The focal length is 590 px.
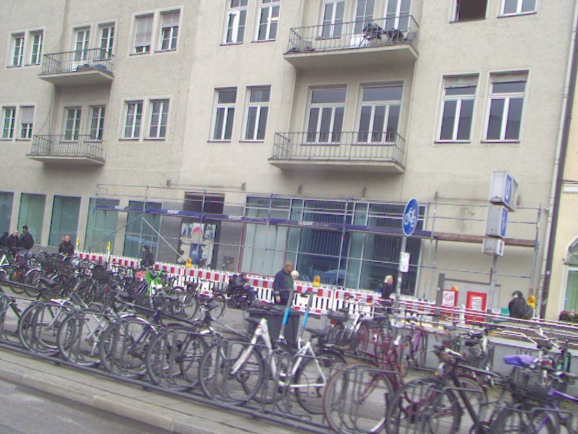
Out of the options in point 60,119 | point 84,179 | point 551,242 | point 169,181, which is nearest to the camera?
point 551,242

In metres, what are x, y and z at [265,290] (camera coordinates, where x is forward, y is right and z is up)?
(22.97, -0.94, -2.80)

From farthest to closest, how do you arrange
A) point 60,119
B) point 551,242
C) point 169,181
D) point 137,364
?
point 60,119 → point 169,181 → point 551,242 → point 137,364

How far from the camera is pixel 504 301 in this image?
18.7 m

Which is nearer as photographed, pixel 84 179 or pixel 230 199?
pixel 230 199

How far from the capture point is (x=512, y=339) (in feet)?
35.9

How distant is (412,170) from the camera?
20757mm

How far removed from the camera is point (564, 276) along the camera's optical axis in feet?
59.0

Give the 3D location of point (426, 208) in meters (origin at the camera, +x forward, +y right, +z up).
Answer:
(20.14, 4.64, 0.23)

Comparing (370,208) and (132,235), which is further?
(132,235)

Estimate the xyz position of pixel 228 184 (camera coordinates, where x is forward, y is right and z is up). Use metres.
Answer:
(24.44, -2.53, 1.29)

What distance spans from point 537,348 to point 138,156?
20640mm

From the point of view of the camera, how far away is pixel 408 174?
20.8m

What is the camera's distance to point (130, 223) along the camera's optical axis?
82.7 ft

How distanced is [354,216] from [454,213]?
3468 mm

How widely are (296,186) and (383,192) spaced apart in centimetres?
356

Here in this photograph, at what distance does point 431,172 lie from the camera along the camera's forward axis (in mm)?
20457

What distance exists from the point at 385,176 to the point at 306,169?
3.19m

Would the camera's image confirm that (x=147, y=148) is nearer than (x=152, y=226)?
No

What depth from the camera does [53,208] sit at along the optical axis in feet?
96.8

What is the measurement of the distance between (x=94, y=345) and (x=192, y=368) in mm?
1291

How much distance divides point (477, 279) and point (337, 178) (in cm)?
618

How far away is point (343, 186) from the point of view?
2191 cm
